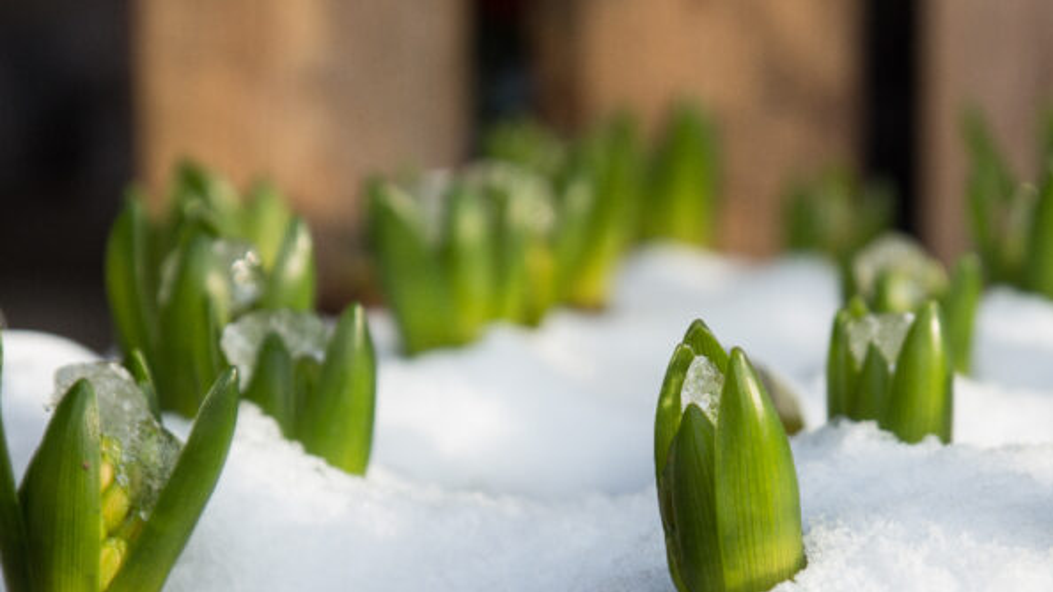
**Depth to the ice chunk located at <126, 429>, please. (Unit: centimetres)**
36.9

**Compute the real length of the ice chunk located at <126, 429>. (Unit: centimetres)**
2.7

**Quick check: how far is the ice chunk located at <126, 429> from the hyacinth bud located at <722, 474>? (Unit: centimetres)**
11.1

